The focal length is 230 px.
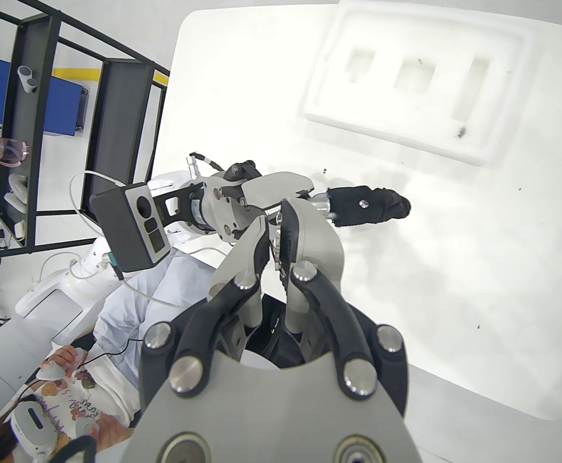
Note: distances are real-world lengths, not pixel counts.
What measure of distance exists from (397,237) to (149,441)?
0.431 metres

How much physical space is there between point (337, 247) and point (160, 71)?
1238 millimetres

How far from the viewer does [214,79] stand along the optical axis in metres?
0.519

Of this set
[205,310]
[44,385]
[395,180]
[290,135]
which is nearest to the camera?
[205,310]

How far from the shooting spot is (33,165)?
709mm

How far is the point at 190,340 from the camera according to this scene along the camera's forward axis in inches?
2.61

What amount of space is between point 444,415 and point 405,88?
1.299 metres

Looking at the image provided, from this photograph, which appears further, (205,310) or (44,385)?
(44,385)

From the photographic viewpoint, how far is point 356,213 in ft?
0.621

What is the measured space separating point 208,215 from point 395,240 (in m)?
0.328

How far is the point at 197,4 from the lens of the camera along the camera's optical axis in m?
1.333

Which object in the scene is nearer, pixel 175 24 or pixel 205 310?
pixel 205 310

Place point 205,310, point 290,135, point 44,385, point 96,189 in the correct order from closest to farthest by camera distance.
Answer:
point 205,310 → point 290,135 → point 44,385 → point 96,189

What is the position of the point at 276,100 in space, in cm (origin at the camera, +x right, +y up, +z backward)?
(-1.2, 27.7, -46.5)

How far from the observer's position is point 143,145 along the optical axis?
1510mm

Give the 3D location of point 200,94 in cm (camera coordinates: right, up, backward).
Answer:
(-20.2, 33.9, -53.8)

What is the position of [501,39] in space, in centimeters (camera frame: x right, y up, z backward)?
(32.7, 28.1, -28.4)

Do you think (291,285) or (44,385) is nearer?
(291,285)

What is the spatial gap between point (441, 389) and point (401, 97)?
118.3 centimetres

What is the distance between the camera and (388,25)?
0.339m

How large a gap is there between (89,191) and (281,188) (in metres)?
1.425

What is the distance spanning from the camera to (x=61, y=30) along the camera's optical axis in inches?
71.56

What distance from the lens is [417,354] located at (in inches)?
16.45
